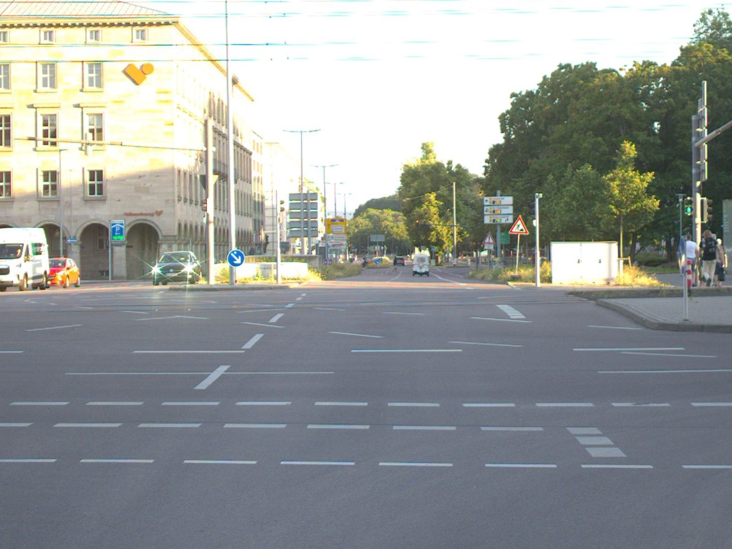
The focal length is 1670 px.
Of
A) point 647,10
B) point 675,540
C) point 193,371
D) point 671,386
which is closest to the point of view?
point 675,540

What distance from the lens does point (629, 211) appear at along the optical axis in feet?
235

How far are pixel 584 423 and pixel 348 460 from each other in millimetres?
3311

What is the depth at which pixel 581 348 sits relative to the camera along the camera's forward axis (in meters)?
23.3

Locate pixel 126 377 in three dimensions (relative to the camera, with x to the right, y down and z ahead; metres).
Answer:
(-2.78, 1.18, 19.43)

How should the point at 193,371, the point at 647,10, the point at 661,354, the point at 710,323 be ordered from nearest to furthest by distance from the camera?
the point at 193,371 → the point at 661,354 → the point at 710,323 → the point at 647,10

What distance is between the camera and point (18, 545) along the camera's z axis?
8779 millimetres

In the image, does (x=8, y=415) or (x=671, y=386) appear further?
(x=671, y=386)

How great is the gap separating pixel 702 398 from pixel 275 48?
65.8 feet

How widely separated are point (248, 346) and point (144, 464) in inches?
499

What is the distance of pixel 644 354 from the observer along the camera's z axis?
22124 millimetres

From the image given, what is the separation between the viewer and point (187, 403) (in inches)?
644

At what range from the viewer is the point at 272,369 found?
792 inches

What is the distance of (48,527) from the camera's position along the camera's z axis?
9.38 metres

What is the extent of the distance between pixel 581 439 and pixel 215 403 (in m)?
4.25

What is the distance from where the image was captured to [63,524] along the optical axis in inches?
372

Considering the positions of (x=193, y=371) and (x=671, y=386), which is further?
(x=193, y=371)

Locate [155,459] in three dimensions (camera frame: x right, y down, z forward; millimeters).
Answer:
(-1536, 1336, 12228)

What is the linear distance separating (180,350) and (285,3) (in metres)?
13.2

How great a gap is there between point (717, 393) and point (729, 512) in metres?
7.11

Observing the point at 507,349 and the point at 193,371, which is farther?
the point at 507,349

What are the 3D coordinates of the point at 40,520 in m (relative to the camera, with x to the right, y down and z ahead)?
(-1.86, 1.40, 9.60)

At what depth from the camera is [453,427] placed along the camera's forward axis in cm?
1443
